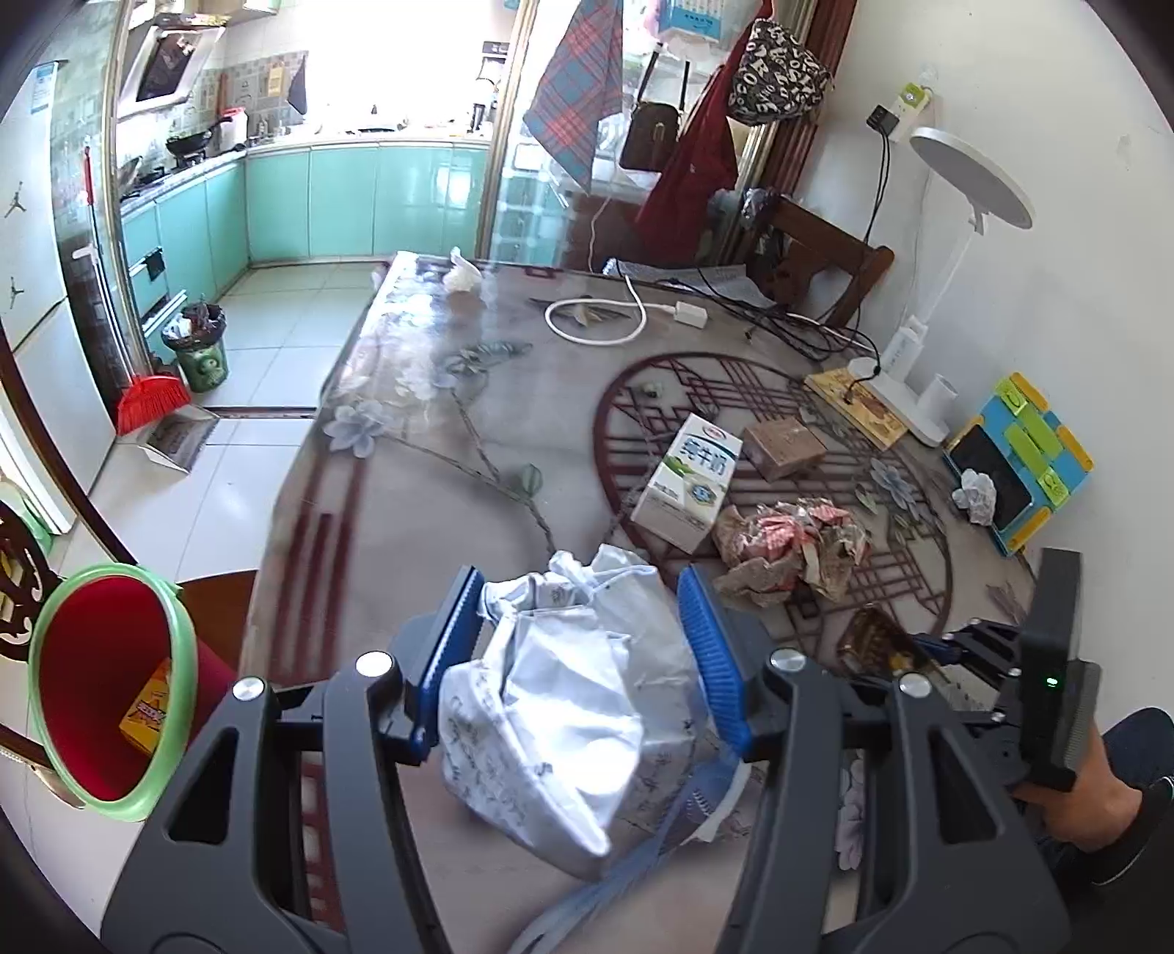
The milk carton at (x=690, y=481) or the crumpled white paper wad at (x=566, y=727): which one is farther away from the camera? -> The milk carton is more distant.
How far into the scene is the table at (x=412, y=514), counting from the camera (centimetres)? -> Roughly 29.1 cm from the viewpoint.
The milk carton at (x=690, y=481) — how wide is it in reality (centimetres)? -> I'd put it at 5.5 cm.
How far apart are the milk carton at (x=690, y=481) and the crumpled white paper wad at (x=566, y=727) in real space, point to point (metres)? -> Close to 0.257 m.
